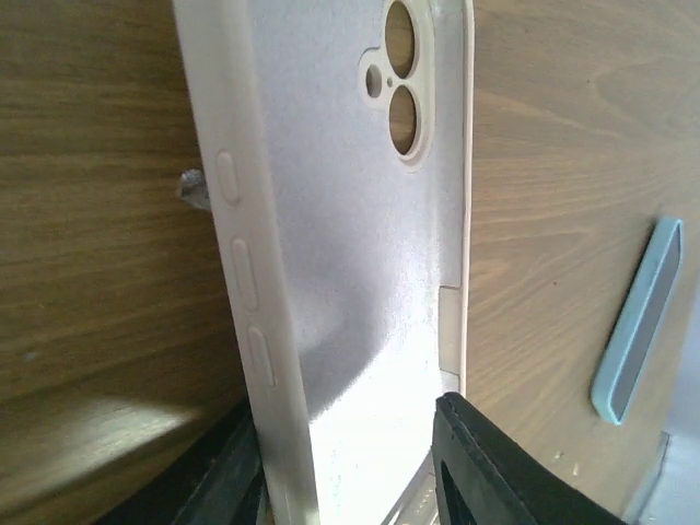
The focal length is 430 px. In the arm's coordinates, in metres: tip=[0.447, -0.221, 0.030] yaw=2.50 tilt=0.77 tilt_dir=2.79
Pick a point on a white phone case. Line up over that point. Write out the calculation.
White phone case: at (343, 232)
Spot straight below the gripper: (337, 412)
Gap right in the image ≈ 0.002 m
Gap up in the image ≈ 0.042 m
Image right, in the arm's axes = (cos(yaw), sin(yaw)) = (cos(2.50), sin(2.50)) = (-0.801, 0.598)
Image up, in the arm's axes = (-sin(yaw), cos(yaw)) = (-0.598, -0.801)
Move = gap right × image right + gap up × image up = 0.002 × (-0.801, 0.598) + 0.042 × (-0.598, -0.801) = (-0.027, -0.032) m
Goal = tip + move = (0.447, -0.221) + (-0.027, -0.032) = (0.420, -0.253) m
Distance to move = √((-0.027)² + (-0.032)²) = 0.042 m
Lined up already (within 0.02 m)? 0.042 ≥ 0.02, so no
